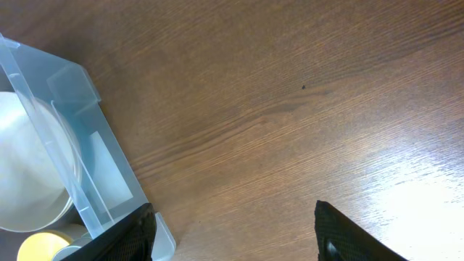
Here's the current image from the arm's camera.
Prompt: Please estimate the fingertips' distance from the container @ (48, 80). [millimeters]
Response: 323

